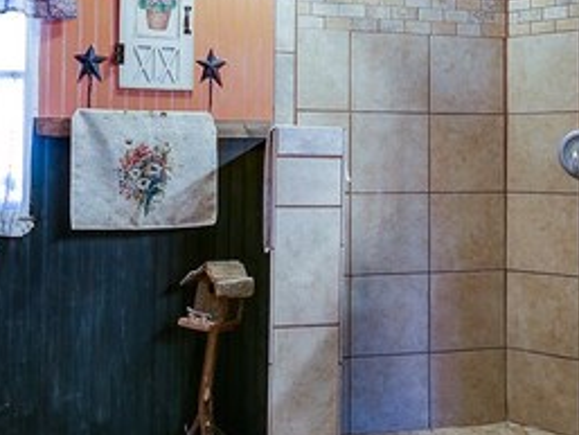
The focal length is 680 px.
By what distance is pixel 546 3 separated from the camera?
8.11 ft

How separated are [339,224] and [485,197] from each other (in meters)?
1.08

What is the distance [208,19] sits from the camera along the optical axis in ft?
8.48

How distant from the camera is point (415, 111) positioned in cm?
265

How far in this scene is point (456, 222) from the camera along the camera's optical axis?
2.69 meters

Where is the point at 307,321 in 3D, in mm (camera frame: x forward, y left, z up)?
(1868, -61, -270)

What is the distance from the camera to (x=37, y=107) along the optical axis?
8.40 ft

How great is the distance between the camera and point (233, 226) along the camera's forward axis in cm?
259

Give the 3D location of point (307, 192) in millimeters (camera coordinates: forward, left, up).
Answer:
(1840, -58, 71)

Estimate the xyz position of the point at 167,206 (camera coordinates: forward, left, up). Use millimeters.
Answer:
(2517, 406, 51)

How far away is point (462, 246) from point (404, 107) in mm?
617

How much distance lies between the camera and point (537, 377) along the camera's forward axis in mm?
2647

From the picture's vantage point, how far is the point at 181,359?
2.61 m

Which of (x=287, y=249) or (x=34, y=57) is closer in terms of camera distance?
(x=287, y=249)

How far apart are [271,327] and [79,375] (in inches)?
40.2

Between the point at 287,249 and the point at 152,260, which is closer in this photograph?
the point at 287,249

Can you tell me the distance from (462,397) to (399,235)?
2.33ft

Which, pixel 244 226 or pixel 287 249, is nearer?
pixel 287 249

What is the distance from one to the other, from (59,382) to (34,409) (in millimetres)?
116

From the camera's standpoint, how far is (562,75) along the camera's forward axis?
2.44 meters

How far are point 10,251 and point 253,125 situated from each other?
92 centimetres
